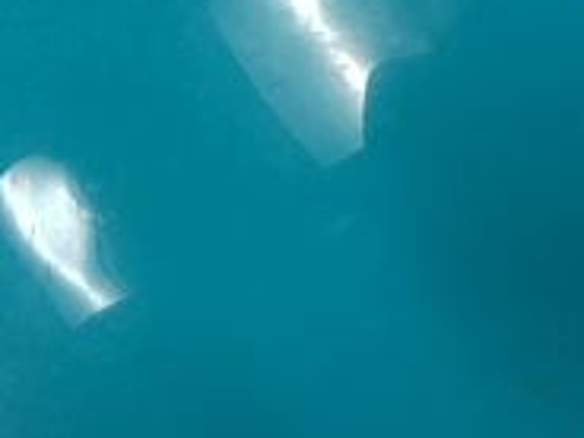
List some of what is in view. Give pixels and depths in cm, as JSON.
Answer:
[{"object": "plate", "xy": [230, 217], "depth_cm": 13.6}]

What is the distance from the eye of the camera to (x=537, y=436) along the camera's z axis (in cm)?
12.2

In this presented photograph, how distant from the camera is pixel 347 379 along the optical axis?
13.3 cm

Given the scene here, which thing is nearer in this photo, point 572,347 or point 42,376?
point 572,347

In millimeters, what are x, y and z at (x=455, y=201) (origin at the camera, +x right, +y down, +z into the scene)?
(21, -2, 122)

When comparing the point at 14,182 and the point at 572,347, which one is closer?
the point at 572,347

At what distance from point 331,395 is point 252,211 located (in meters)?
0.028

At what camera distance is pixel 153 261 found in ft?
0.468

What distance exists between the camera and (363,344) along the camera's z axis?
0.131m

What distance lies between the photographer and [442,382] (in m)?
0.127

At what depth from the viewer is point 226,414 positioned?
0.468 ft

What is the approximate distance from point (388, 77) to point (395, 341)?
0.115ft

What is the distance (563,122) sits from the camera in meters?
0.113

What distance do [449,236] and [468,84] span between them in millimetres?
20

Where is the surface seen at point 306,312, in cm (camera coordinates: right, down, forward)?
(0.2, 1.3, 13.4)

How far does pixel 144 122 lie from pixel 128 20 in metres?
0.014

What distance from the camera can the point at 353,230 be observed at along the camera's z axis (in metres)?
0.128
